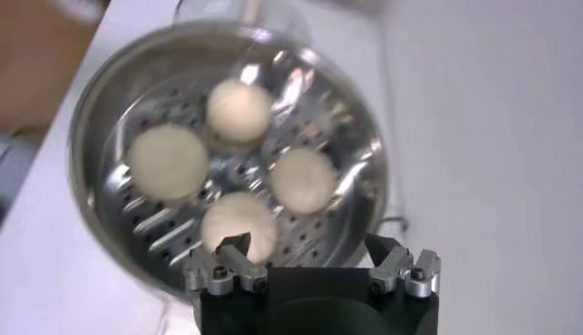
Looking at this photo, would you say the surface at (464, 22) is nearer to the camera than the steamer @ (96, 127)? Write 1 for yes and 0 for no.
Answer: 0
